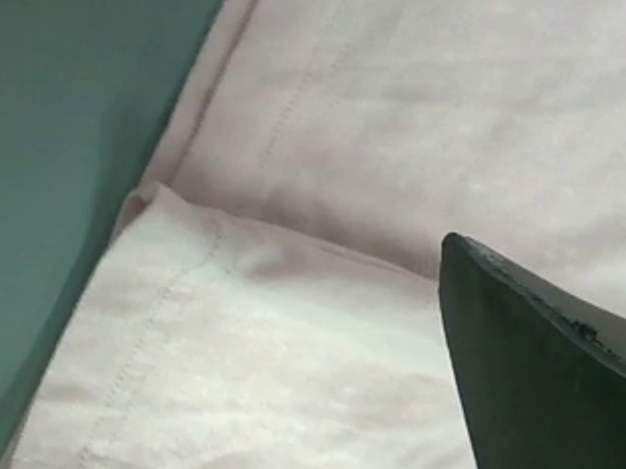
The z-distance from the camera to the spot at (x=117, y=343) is 0.213 m.
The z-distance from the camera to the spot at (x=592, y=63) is 0.221 m.
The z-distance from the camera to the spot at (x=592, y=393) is 0.095 m.
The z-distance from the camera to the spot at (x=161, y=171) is 0.199 m.
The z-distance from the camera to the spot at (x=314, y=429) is 0.243 m.
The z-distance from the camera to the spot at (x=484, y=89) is 0.215 m.
